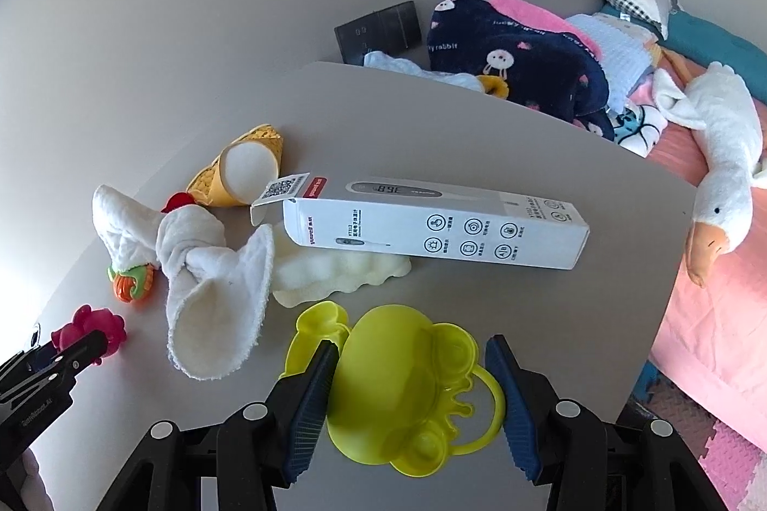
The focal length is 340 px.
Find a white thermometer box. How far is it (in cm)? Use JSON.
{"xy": [404, 217], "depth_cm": 14.7}
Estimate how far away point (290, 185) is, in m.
0.154
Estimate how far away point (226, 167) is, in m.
0.216
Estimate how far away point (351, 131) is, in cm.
27.6
